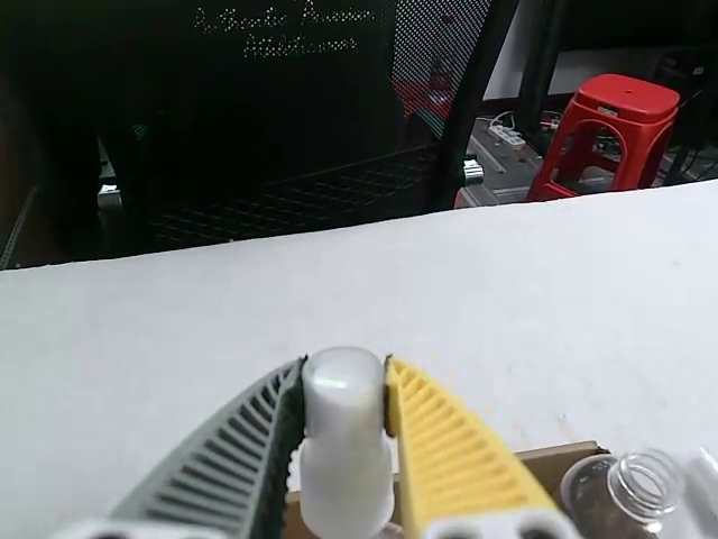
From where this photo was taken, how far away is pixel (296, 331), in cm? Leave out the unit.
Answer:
36
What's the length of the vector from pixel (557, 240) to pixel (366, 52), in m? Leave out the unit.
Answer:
0.31
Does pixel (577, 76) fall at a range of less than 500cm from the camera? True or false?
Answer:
true
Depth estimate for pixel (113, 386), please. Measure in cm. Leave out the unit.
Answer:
33
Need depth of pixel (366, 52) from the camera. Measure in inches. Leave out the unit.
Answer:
23
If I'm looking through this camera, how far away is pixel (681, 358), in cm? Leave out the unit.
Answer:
34
